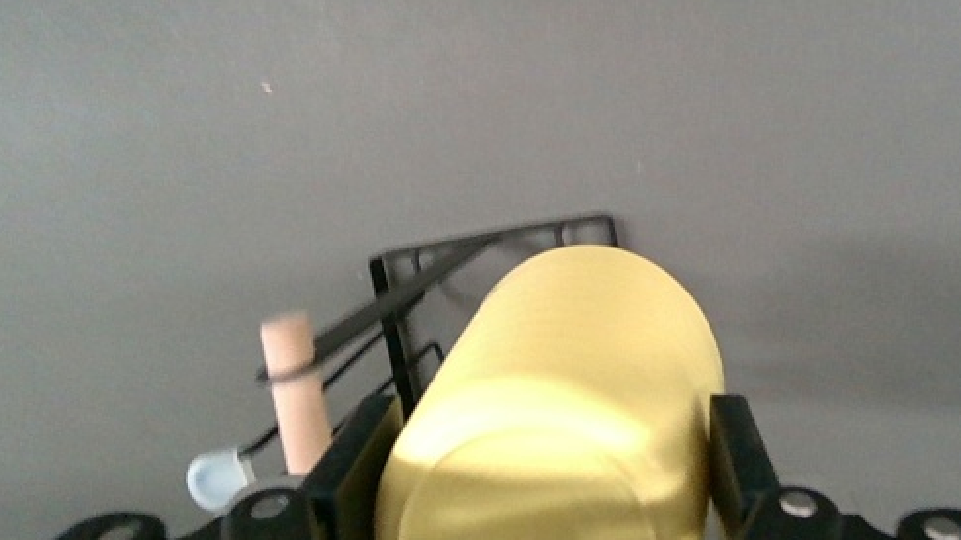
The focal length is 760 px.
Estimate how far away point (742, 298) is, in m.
0.37
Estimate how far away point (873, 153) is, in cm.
34.7
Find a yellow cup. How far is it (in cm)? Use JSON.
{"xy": [547, 484], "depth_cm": 11.9}
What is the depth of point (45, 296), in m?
0.46
